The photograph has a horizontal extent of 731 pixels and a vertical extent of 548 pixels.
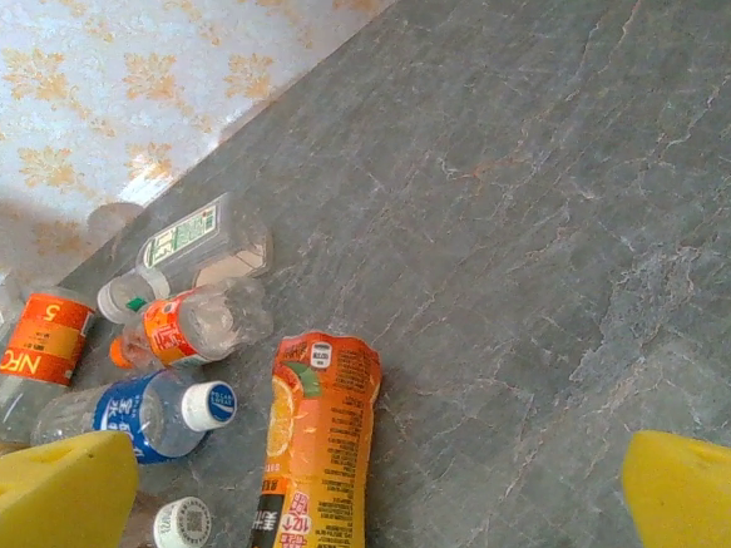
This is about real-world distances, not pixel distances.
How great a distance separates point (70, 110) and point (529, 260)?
447 mm

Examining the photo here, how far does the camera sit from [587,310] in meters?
0.269

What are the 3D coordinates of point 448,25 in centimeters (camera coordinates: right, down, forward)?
(7.6, -22.9, 44.6)

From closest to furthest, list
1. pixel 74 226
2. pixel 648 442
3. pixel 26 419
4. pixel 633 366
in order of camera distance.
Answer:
pixel 648 442
pixel 633 366
pixel 26 419
pixel 74 226

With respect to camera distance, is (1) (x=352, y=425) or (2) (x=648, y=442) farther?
(1) (x=352, y=425)

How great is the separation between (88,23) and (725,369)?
0.532 metres

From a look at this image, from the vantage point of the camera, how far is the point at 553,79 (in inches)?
13.99

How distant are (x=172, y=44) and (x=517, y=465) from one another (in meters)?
0.464

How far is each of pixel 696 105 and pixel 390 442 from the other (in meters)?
0.276

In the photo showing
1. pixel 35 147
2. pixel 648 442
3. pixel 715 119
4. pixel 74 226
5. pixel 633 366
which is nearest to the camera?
pixel 648 442

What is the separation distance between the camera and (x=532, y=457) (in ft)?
0.822

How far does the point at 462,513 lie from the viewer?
0.255 m

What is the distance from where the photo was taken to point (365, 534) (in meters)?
0.275

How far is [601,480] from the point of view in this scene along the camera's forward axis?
0.756ft

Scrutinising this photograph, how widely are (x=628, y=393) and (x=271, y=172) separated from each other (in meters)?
0.360

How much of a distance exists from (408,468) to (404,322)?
0.091m

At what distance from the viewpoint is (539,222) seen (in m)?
0.308

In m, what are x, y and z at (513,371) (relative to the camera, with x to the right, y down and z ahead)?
(0.084, 0.055, 0.275)

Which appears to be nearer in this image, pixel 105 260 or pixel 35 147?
pixel 35 147

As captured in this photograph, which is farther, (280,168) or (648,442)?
(280,168)

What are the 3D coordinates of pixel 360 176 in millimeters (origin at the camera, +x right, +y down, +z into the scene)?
(-4, -82, 411)

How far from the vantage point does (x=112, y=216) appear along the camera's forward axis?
1.849 ft

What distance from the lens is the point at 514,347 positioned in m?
0.281
